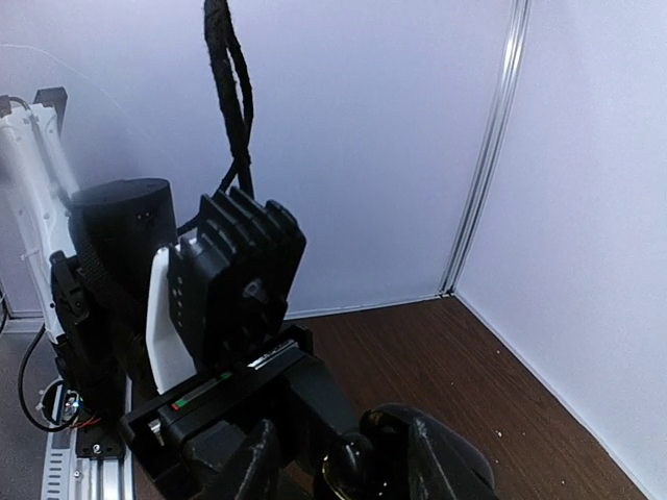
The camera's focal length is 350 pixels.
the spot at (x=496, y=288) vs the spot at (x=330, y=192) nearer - The spot at (x=330, y=192)
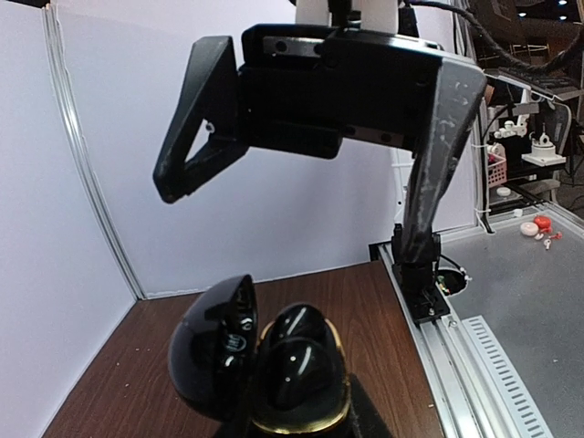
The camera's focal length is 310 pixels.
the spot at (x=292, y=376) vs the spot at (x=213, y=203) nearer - The spot at (x=292, y=376)
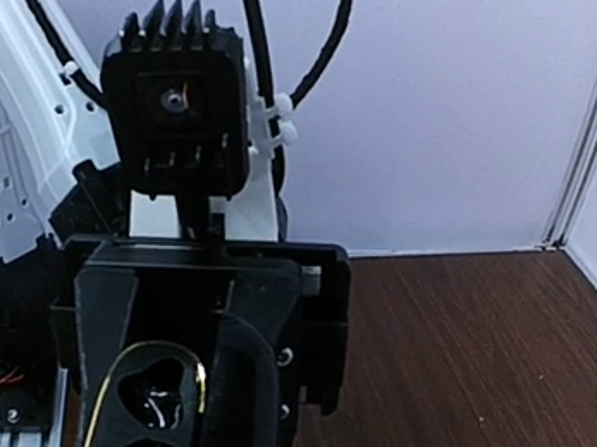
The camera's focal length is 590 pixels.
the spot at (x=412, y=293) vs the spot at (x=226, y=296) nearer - The spot at (x=226, y=296)
